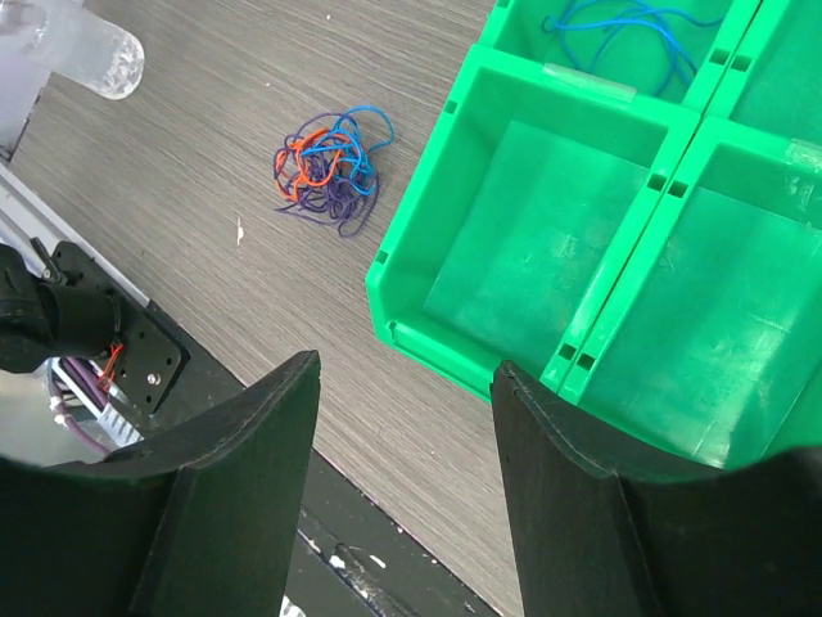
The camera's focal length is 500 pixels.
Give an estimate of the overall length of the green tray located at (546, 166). around 18.1 centimeters
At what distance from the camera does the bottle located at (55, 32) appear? around 40.6 centimeters
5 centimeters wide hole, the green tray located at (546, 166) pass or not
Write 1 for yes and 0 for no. 0
